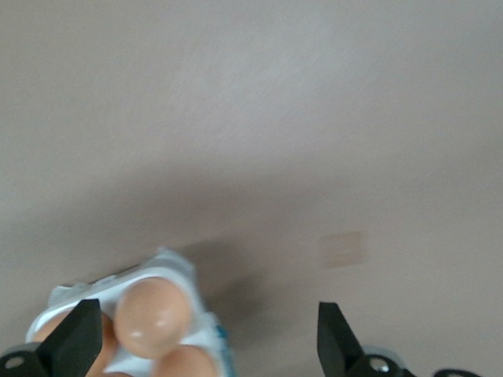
required jaw opening for the orange-brown egg @ (153,316) (inches):
1.6
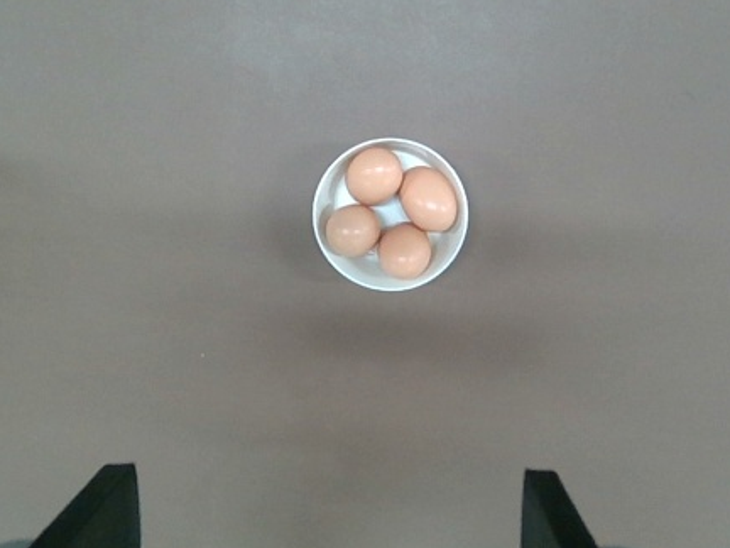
required jaw opening for the top egg @ (372,175) (inches):
1.6
